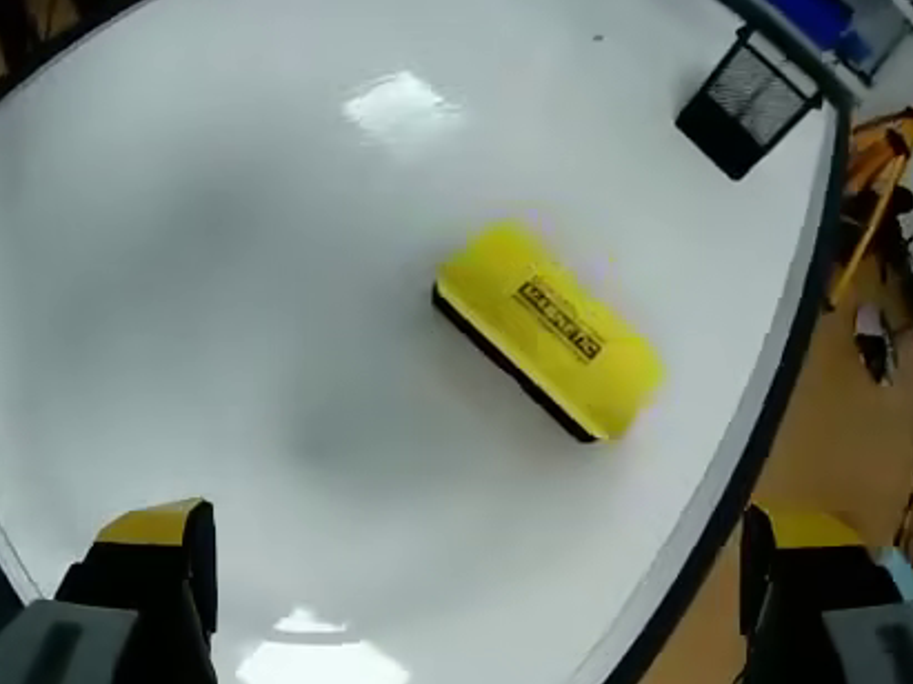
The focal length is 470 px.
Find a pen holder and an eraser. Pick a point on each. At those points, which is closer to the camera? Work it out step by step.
Pen holder: pixel (749, 103), depth ≈ 27.7 cm
Eraser: pixel (547, 329), depth ≈ 20.4 cm
Compare the depths: 20.4 < 27.7
Closer to the camera: eraser
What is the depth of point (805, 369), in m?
1.271
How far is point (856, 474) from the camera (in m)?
1.153
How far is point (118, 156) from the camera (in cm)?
21.9
